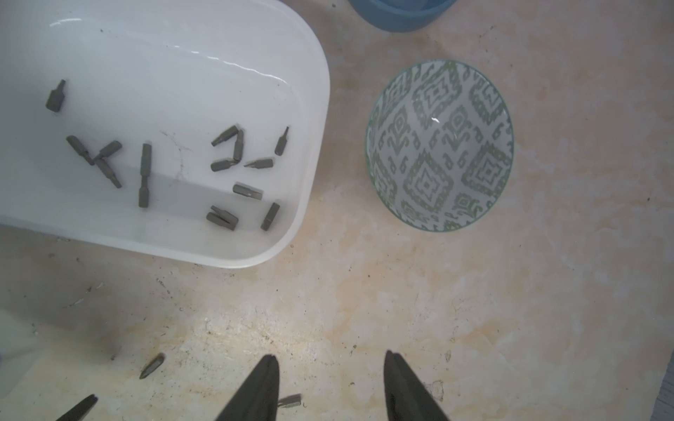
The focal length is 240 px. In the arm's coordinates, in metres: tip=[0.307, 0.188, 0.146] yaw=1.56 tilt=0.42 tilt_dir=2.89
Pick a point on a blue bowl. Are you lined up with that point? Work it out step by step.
Blue bowl: at (391, 15)
Where the gripper would land: (324, 268)
Error right in the image ≈ 0.049 m
Error up in the image ≈ 0.193 m
Image right, in the arm's axes = (cos(yaw), sin(yaw)) = (cos(1.56), sin(1.56)) = (0.011, 1.000)
Image up, in the arm's axes = (-sin(yaw), cos(yaw)) = (-1.000, 0.011)
Move = error right × image right + error up × image up = 0.049 × (0.011, 1.000) + 0.193 × (-1.000, 0.011) = (-0.192, 0.051) m
Target = tip + move = (0.307, 0.188) + (-0.192, 0.051) = (0.115, 0.239) m
Length of the move = √((-0.192)² + 0.051²) = 0.199 m
Lined up (within 0.02 m)? 0.199 ≥ 0.02, so no
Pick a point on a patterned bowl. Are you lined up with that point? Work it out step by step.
Patterned bowl: at (438, 133)
Where the gripper would land: (324, 268)
Error right in the image ≈ 0.105 m
Error up in the image ≈ 0.119 m
Image right, in the arm's axes = (cos(yaw), sin(yaw)) = (cos(1.56), sin(1.56)) = (0.011, 1.000)
Image up, in the arm's axes = (-sin(yaw), cos(yaw)) = (-1.000, 0.011)
Move = error right × image right + error up × image up = 0.105 × (0.011, 1.000) + 0.119 × (-1.000, 0.011) = (-0.118, 0.106) m
Target = tip + move = (0.307, 0.188) + (-0.118, 0.106) = (0.189, 0.294) m
Length of the move = √((-0.118)² + 0.106²) = 0.159 m
Lined up (within 0.02 m)? 0.159 ≥ 0.02, so no
